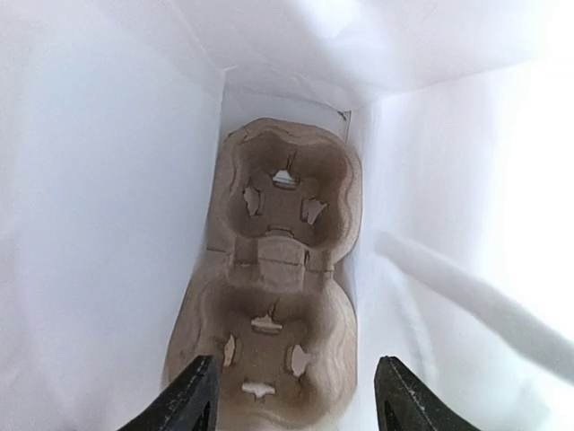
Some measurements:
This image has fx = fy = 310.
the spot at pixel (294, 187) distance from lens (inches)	10.3
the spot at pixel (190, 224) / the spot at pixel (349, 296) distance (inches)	4.3
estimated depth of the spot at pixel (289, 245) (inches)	7.7
